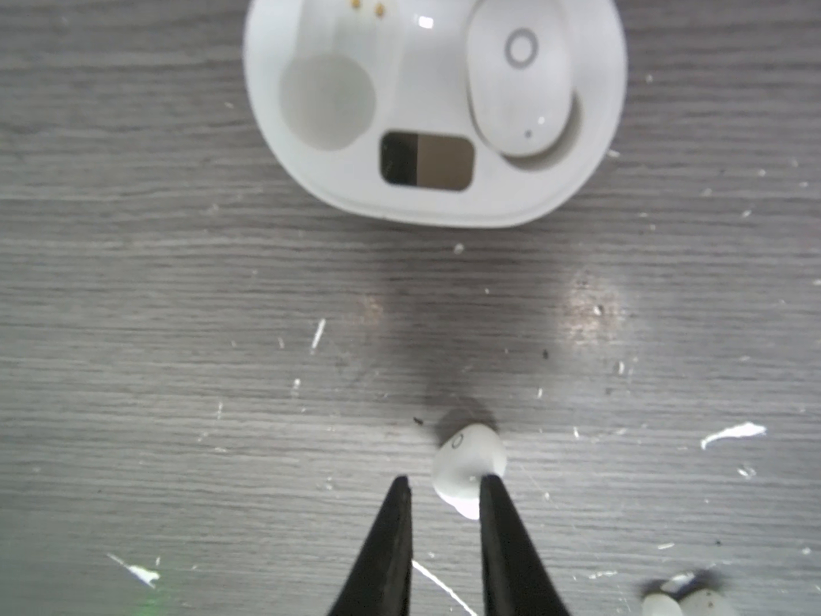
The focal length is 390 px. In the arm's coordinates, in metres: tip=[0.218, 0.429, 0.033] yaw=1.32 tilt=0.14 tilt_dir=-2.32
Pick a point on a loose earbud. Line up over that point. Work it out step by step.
Loose earbud: at (468, 458)
Spot straight below the gripper: (448, 462)
Offset right in the image ≈ 0.006 m
Offset up in the image ≈ 0.001 m
Image right, in the arm's axes = (cos(yaw), sin(yaw)) = (cos(1.32), sin(1.32)) = (0.248, 0.969)
Image up, in the arm's axes = (-sin(yaw), cos(yaw)) = (-0.969, 0.248)
Move = offset right × image right + offset up × image up = 0.006 × (0.248, 0.969) + 0.001 × (-0.969, 0.248) = (0.001, 0.006) m
Goal = tip + move = (0.218, 0.429) + (0.001, 0.006) = (0.219, 0.435) m
Length of the move = √(0.001² + 0.006²) = 0.006 m
Lined up already (within 0.02 m)? 0.006 < 0.02, so yes
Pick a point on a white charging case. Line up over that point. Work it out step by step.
White charging case: at (434, 188)
Spot straight below the gripper: (448, 462)
Offset right in the image ≈ -0.001 m
Offset up in the image ≈ 0.070 m
Image right, in the arm's axes = (cos(yaw), sin(yaw)) = (cos(1.32), sin(1.32)) = (0.248, 0.969)
Image up, in the arm's axes = (-sin(yaw), cos(yaw)) = (-0.969, 0.248)
Move = offset right × image right + offset up × image up = -0.001 × (0.248, 0.969) + 0.070 × (-0.969, 0.248) = (-0.068, 0.016) m
Goal = tip + move = (0.218, 0.429) + (-0.068, 0.016) = (0.150, 0.445) m
Length of the move = √((-0.068)² + 0.016²) = 0.070 m
Lined up already (within 0.02 m)? 0.070 ≥ 0.02, so no
